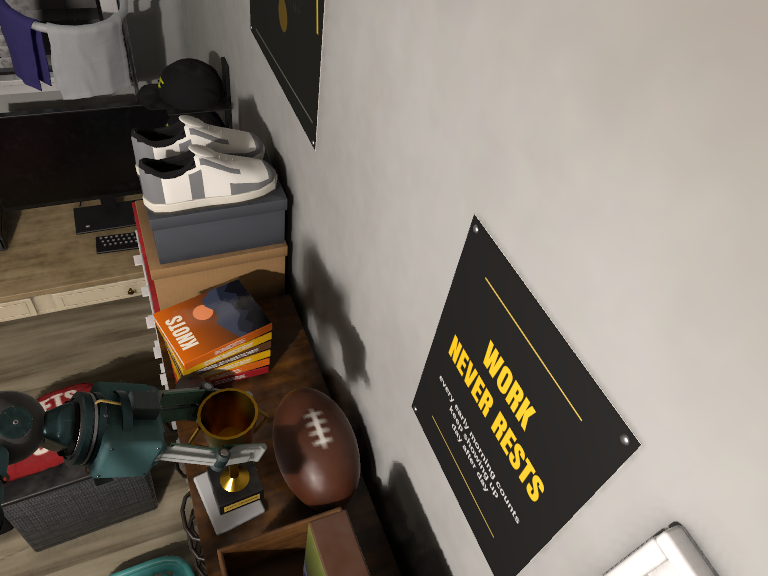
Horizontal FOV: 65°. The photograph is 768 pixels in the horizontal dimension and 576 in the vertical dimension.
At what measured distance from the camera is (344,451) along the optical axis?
113.4 centimetres

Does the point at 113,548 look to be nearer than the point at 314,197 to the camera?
No

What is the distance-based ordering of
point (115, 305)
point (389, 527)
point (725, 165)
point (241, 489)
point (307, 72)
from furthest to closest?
point (115, 305), point (389, 527), point (307, 72), point (241, 489), point (725, 165)

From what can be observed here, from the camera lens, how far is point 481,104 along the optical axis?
1.973 feet

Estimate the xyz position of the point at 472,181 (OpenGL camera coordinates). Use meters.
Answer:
(0.096, 0.115, -0.647)

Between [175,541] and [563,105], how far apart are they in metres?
2.56

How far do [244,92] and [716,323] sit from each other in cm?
152.0

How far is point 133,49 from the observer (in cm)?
255.2

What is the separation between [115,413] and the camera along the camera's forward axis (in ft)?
2.44

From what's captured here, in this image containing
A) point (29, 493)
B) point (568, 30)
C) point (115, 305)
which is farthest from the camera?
point (115, 305)

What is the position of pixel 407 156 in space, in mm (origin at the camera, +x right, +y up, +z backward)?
(31, 172, -784)

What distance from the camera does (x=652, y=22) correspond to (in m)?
0.40

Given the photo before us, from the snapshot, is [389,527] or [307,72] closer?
[307,72]

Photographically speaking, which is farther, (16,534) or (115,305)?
(115,305)

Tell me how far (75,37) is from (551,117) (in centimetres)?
203.2

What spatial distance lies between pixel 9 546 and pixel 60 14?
7.012 feet

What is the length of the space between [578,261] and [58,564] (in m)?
2.63

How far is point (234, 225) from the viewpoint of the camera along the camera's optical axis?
1.36m

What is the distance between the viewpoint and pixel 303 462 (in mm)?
1112

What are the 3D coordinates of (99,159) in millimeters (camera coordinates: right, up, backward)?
(-1160, 524, -2440)

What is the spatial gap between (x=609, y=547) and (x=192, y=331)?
3.144 feet

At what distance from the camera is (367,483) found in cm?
129.7

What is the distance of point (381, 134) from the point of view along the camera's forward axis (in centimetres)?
84.8
